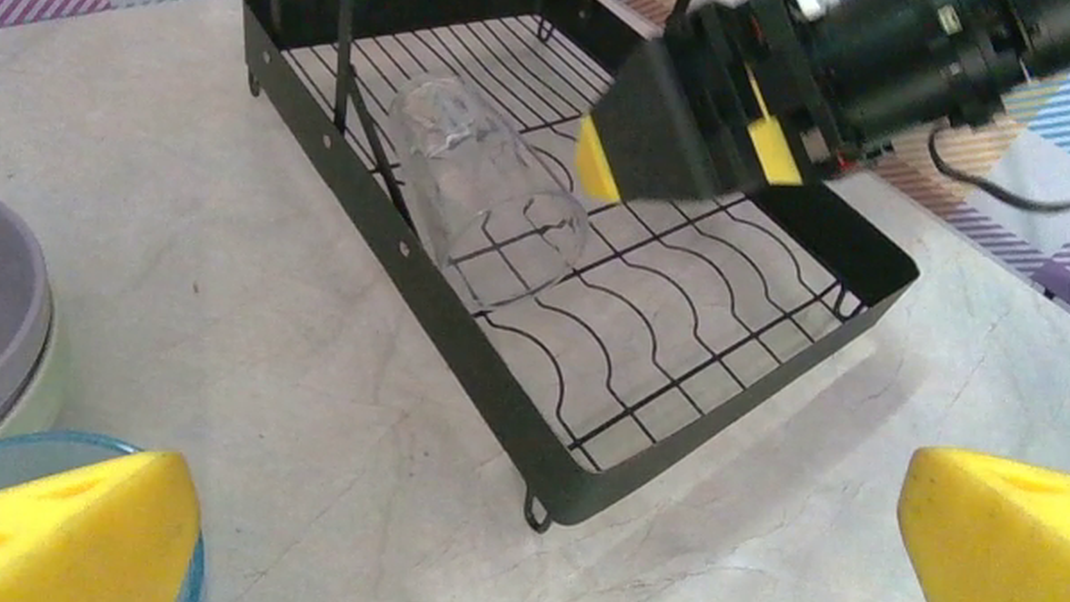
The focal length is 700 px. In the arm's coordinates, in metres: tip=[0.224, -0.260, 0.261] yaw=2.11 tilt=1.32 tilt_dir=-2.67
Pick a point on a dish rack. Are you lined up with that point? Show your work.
Dish rack: at (697, 308)
Where the gripper would land if it went straight down: below the image
Offset right in the image ≈ 0.161 m
Offset up in the image ≈ 0.269 m
Image right, in the arm's axes = (cos(yaw), sin(yaw)) = (cos(2.11), sin(2.11)) = (-0.513, 0.858)
Image up, in the arm's axes = (-sin(yaw), cos(yaw)) = (-0.858, -0.513)
Move = offset right × image right + offset up × image up = 0.161 × (-0.513, 0.858) + 0.269 × (-0.858, -0.513) = (-0.313, 0.000) m
Target = tip + move = (0.224, -0.260) + (-0.313, 0.000) = (-0.089, -0.260) m
Length of the move = √((-0.313)² + 0.000²) = 0.313 m
Lined up (within 0.02 m)? 0.313 ≥ 0.02, so no
